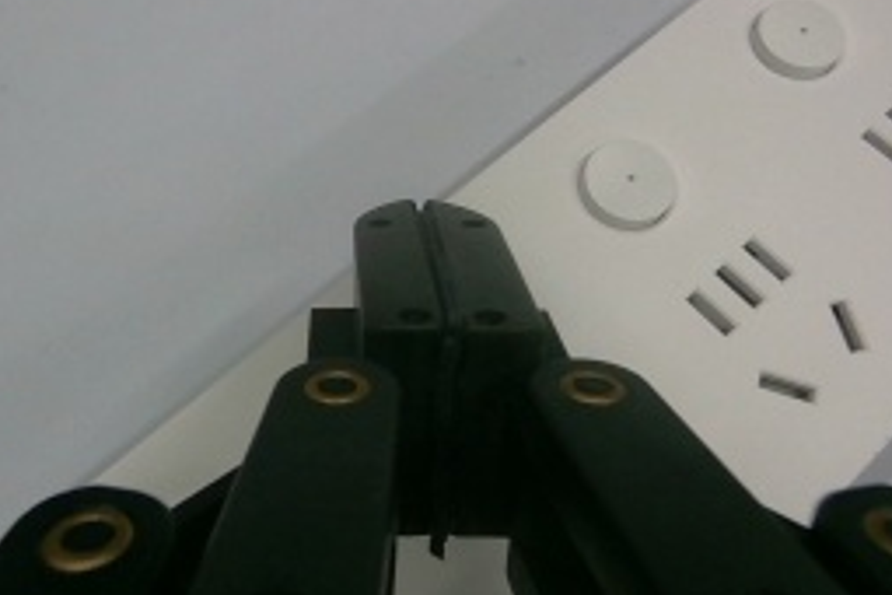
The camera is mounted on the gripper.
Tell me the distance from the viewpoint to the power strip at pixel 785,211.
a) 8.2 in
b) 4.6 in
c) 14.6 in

b) 4.6 in

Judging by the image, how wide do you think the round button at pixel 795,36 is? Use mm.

15 mm

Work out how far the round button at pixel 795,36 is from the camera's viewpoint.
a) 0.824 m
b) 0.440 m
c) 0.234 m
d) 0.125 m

d) 0.125 m

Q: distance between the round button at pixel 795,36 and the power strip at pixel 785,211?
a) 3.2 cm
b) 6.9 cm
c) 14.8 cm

a) 3.2 cm

